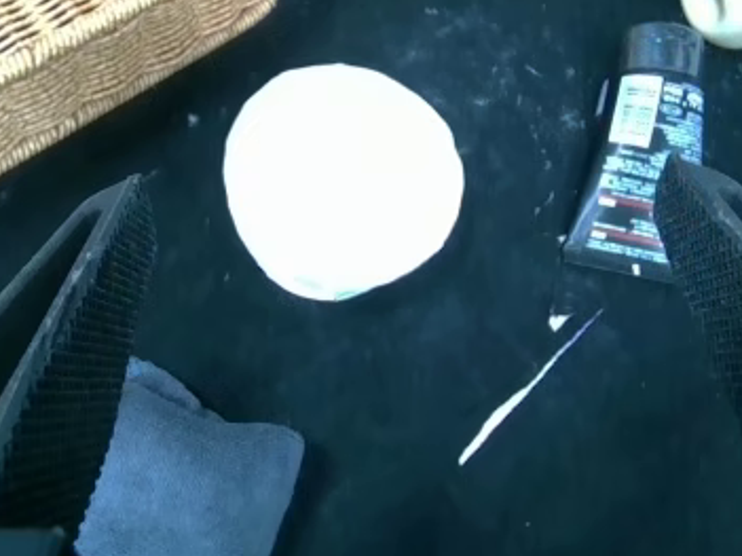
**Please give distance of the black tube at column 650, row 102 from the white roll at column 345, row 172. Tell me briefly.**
Around 16.2 centimeters.

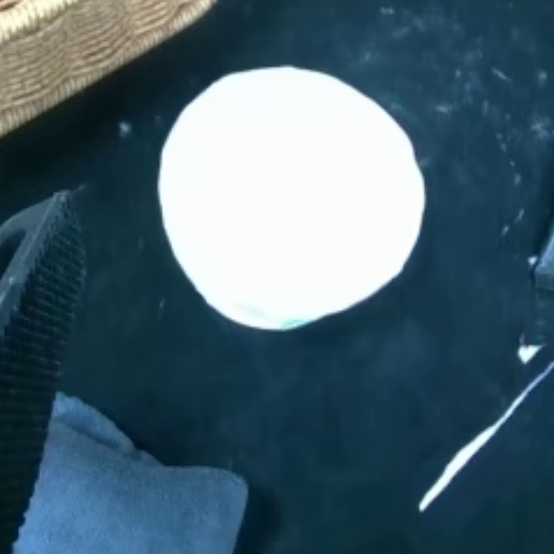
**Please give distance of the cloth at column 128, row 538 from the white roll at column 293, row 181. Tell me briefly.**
Around 13.9 centimeters.

